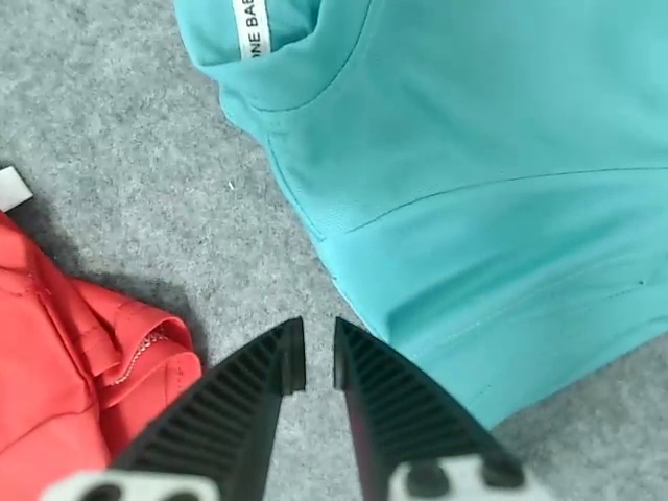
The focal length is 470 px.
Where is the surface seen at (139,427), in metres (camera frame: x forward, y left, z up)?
(0.206, 0.084, -0.077)

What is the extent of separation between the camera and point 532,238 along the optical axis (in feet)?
0.632

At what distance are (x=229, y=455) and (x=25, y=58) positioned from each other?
0.181m

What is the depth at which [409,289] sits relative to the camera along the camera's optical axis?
7.64 inches

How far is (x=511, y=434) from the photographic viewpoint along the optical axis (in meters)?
0.220

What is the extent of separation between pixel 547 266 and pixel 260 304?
0.123m

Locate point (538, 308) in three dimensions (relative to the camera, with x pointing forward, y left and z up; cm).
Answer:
(20.2, -8.8, -2.4)

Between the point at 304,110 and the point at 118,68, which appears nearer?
the point at 304,110

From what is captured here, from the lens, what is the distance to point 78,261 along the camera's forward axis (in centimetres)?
20.5

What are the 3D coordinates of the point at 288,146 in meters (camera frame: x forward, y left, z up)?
(0.166, 0.015, 0.037)

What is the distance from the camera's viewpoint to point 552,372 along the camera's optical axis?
0.689 feet

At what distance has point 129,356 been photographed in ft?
0.640

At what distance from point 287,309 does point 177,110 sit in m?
0.094

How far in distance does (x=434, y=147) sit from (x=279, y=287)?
0.087m

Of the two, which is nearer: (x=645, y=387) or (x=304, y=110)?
(x=304, y=110)

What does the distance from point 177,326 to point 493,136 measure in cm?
15.1

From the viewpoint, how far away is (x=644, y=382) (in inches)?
8.31

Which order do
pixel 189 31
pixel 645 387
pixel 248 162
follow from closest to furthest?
pixel 189 31 < pixel 248 162 < pixel 645 387

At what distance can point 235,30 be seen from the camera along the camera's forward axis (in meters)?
0.151

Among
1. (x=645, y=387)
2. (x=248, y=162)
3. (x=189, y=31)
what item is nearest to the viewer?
(x=189, y=31)

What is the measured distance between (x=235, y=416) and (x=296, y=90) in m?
0.107

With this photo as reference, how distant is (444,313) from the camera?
0.198 metres

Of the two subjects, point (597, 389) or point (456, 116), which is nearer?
point (456, 116)
